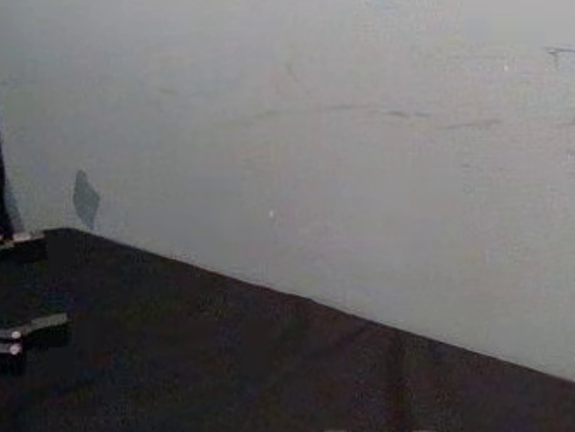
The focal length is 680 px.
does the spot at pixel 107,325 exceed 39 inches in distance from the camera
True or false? False.
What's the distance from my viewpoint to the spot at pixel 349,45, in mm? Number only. 498
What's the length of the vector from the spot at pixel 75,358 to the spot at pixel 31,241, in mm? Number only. 177
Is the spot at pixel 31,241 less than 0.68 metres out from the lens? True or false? True.
